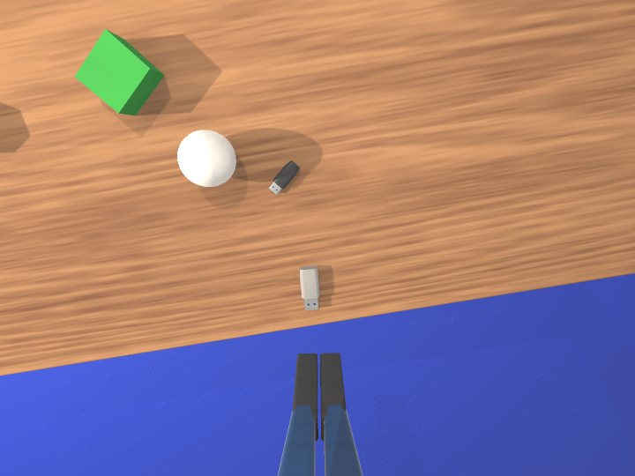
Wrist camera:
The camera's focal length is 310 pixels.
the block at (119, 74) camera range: 0.206m
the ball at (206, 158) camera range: 0.207m
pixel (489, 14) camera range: 0.222m
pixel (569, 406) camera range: 1.207m
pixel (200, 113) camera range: 0.235m
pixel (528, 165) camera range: 0.254m
